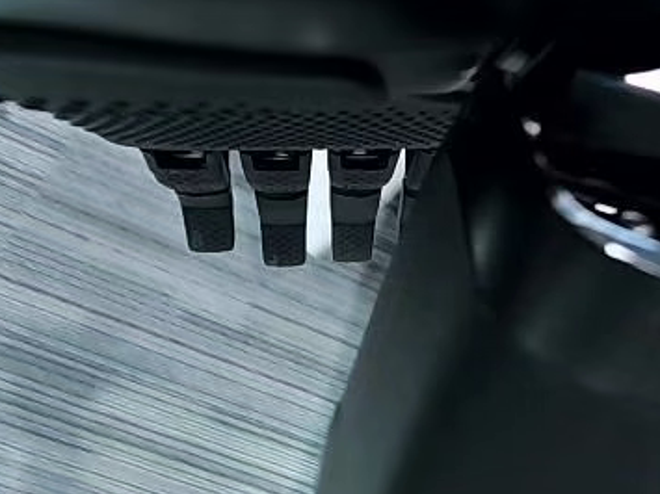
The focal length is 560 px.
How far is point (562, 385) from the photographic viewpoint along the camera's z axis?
2.55 inches

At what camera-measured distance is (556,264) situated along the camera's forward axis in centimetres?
6.0

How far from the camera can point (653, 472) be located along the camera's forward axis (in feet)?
0.232

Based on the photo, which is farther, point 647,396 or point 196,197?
point 196,197

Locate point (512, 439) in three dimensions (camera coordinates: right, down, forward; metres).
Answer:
(0.022, 0.023, 0.070)

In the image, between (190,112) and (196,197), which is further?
(196,197)

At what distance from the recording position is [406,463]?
79mm

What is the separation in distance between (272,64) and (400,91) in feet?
0.057

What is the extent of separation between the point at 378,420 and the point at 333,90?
4.9 cm

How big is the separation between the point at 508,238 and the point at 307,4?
3.4 cm

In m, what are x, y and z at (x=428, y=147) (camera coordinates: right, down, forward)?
(0.017, -0.017, 0.093)

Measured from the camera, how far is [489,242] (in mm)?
65

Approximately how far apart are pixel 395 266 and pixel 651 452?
4.0 cm

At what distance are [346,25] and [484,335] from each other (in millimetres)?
38

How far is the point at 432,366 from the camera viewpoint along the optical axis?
0.236 feet

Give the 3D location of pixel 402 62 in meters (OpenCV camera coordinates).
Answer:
(0.008, -0.021, 0.063)

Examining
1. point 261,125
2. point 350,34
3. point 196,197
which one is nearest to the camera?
point 350,34

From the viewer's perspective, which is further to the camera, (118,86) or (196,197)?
(196,197)

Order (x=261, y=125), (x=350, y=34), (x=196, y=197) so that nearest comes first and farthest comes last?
(x=350, y=34) → (x=261, y=125) → (x=196, y=197)

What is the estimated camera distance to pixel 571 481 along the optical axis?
2.85 inches

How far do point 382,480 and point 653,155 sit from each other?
57 millimetres

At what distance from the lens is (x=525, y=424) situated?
0.225 ft

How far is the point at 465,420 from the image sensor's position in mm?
71
